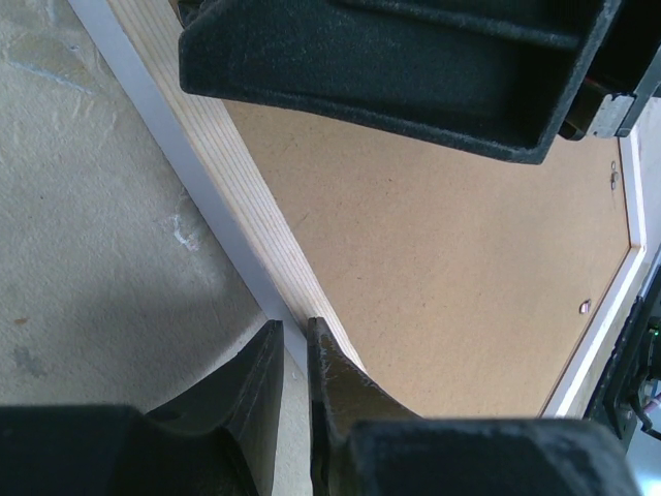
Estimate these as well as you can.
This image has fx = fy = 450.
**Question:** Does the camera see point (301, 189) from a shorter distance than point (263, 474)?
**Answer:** nope

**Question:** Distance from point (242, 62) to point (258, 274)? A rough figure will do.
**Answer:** 7 cm

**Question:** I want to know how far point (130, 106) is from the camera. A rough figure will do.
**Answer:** 12 cm

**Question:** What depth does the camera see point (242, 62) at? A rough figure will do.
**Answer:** 9 cm

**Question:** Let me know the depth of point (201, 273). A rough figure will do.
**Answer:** 14 cm

